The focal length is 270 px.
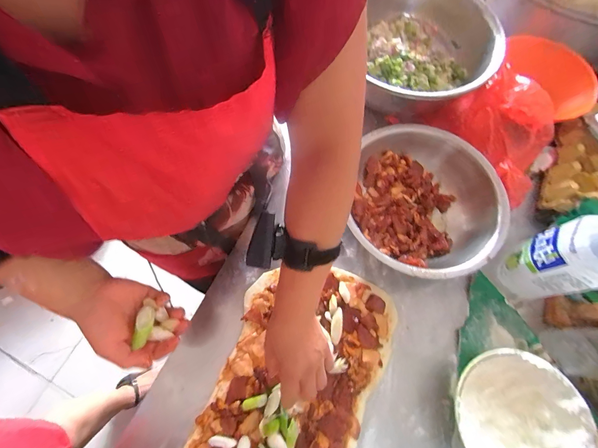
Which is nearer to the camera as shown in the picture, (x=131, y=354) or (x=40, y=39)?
(x=40, y=39)

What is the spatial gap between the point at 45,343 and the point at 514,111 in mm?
1895

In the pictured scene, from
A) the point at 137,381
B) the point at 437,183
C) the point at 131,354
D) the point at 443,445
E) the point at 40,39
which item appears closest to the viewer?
the point at 40,39

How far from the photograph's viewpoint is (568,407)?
357 mm

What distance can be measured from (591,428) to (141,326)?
0.57 m

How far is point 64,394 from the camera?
115.6 cm

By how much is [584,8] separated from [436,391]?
0.87 metres

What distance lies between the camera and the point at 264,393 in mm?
402

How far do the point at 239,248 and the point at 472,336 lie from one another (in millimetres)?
424

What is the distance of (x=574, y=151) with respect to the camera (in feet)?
1.81

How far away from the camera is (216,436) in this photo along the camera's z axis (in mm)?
380

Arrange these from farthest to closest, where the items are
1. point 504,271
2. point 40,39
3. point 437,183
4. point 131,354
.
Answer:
point 437,183
point 504,271
point 131,354
point 40,39

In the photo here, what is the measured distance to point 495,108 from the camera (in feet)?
1.73

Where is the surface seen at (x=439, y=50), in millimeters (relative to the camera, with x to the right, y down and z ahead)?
(337, -418, 654)

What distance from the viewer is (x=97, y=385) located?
3.956 ft

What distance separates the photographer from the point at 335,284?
469 millimetres

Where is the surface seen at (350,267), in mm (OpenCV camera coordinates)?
(94, 81, 502)

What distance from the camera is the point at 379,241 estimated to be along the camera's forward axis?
19.13 inches

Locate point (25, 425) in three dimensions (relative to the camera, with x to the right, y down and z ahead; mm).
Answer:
(-590, 436, 589)

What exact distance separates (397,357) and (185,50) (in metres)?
0.48

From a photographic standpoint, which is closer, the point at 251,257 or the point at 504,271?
the point at 251,257

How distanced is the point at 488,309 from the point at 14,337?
1.85m

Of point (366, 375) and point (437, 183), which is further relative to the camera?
point (437, 183)
